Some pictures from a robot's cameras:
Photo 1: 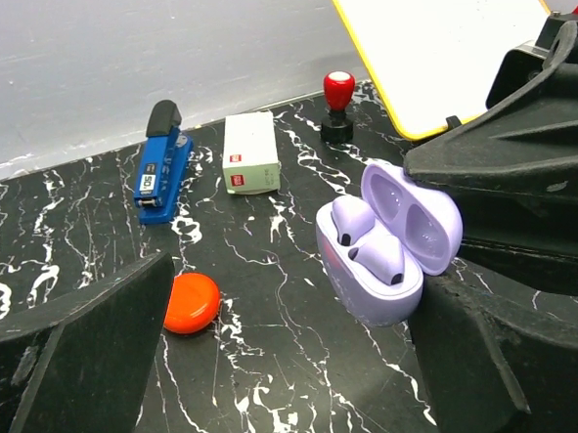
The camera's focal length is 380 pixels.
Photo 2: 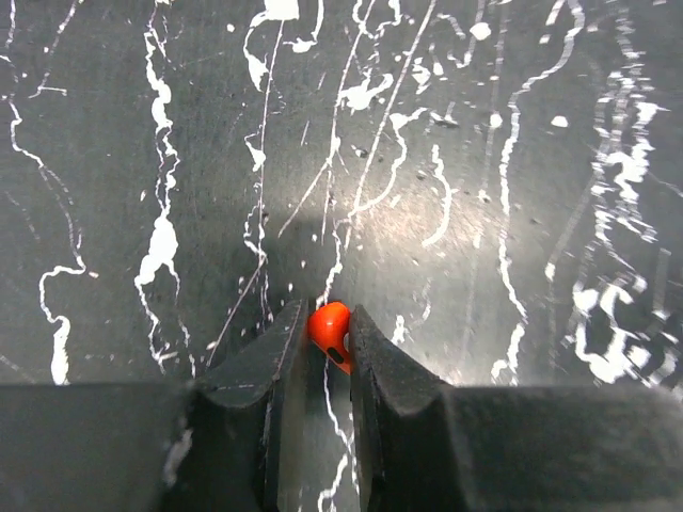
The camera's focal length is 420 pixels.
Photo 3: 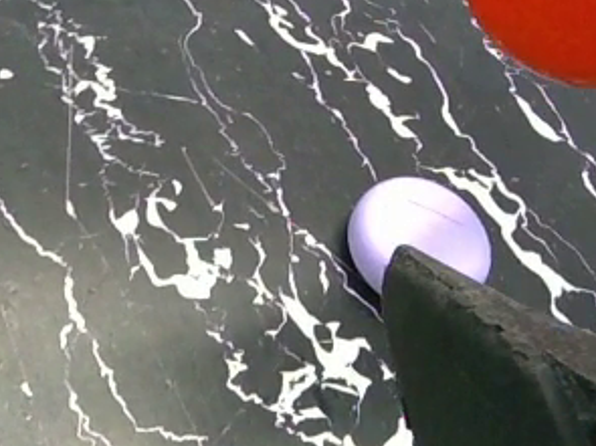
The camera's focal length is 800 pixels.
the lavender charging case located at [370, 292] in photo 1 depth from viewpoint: 0.12 metres
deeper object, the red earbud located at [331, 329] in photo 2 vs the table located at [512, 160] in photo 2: the table
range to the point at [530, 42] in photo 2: 0.17 metres
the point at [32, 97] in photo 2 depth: 0.16 metres
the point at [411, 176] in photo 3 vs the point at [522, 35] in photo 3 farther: the point at [411, 176] in photo 3
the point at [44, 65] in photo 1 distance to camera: 0.42 metres
